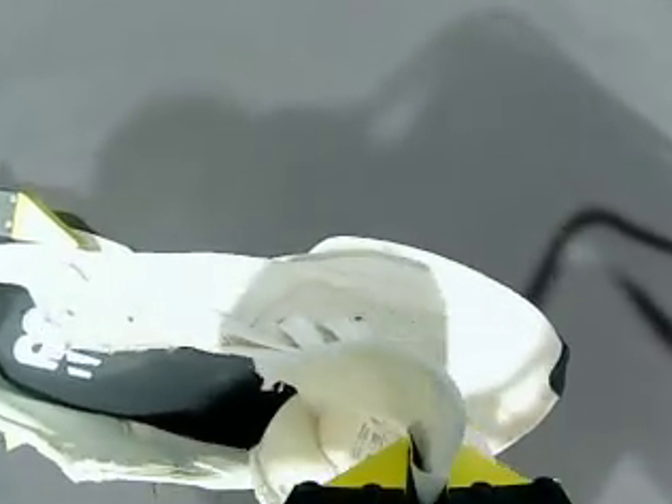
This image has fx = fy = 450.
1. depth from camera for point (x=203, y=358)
Somewhere near 20.0 centimetres.
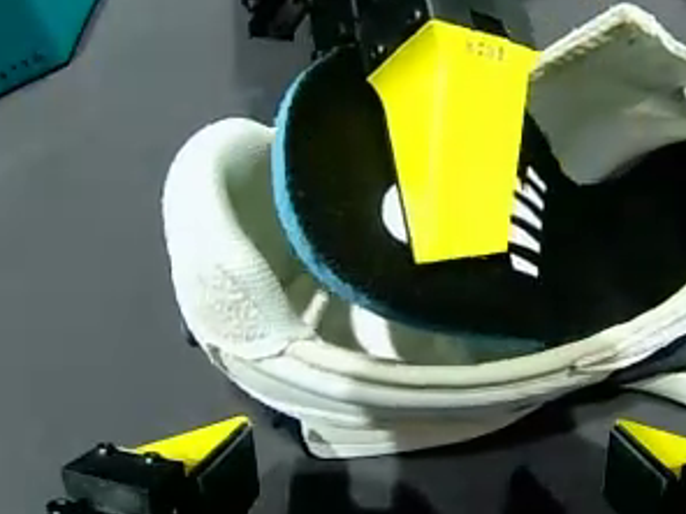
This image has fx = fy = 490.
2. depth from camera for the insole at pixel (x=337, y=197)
Somewhere near 8.8 centimetres.
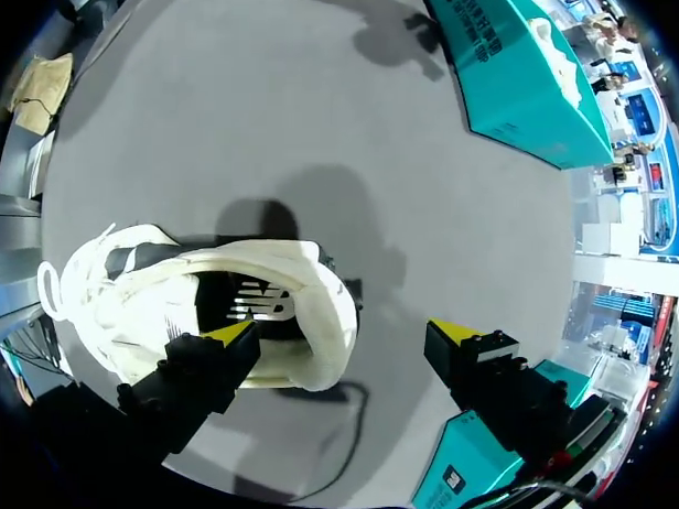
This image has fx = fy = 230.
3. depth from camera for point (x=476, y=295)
Somewhere near 24.6 centimetres.
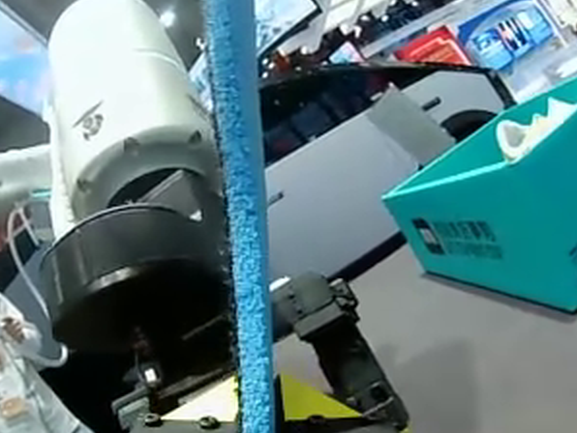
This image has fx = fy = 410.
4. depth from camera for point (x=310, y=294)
Somewhere near 16.3 centimetres.
